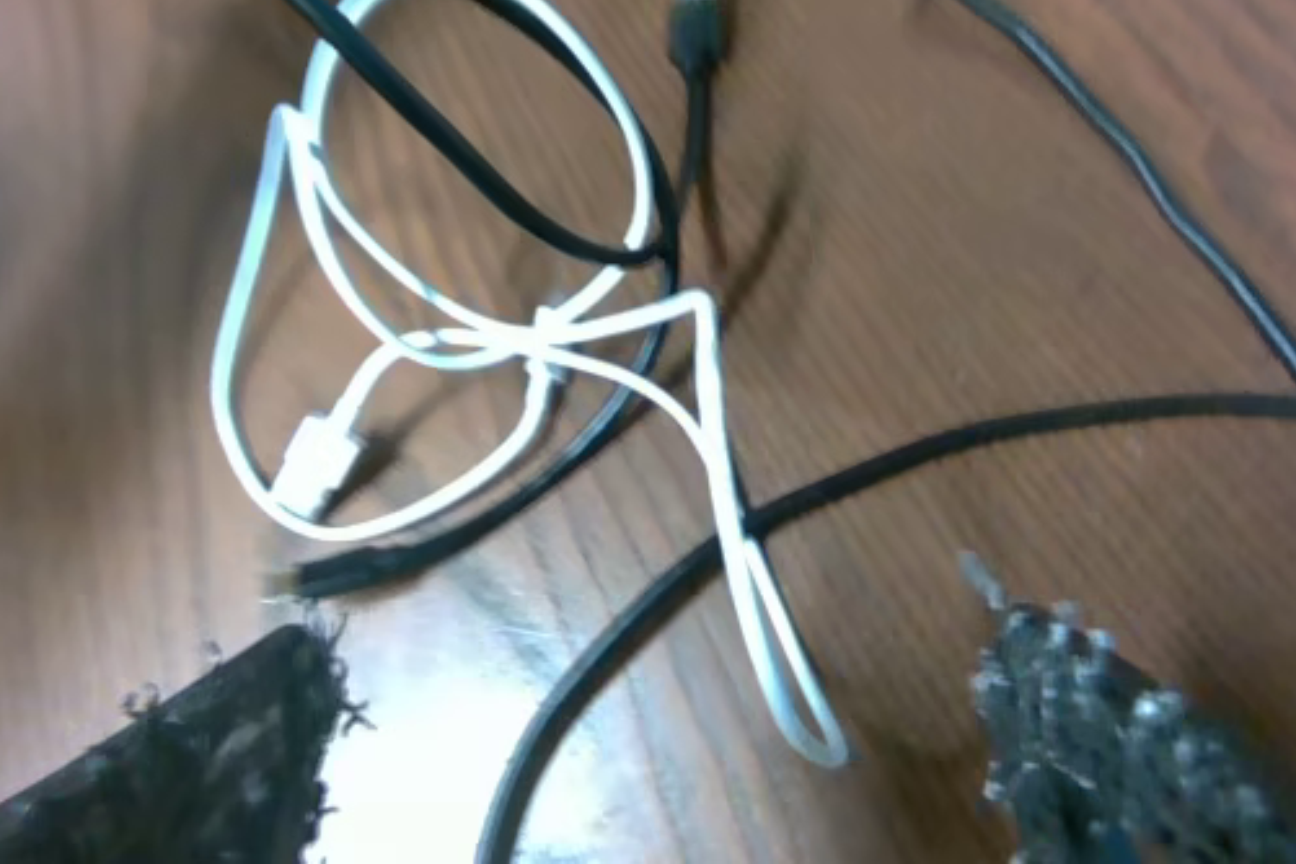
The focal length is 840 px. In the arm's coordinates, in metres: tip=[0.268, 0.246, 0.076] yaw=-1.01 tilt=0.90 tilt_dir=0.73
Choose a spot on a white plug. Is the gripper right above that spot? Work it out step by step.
White plug: pixel (324, 448)
Where the gripper would land: (726, 745)
Offset right in the picture: about -0.100 m
Offset up in the picture: about 0.071 m
Picture right, in the arm's axes = (cos(yaw), sin(yaw)) = (cos(-1.01), sin(-1.01)) = (0.532, -0.847)
Picture up, in the arm's axes = (-sin(yaw), cos(yaw)) = (0.847, 0.532)
Move = offset right * picture right + offset up * picture up = -0.100 * (0.532, -0.847) + 0.071 * (0.847, 0.532) = (0.007, 0.122) m
New position = tip + move = (0.268, 0.246) + (0.007, 0.122) = (0.275, 0.368) m
Distance to move = sqrt(0.007^2 + 0.122^2) = 0.122 m
Lined up (within 0.02 m)? 0.122 >= 0.02, so no
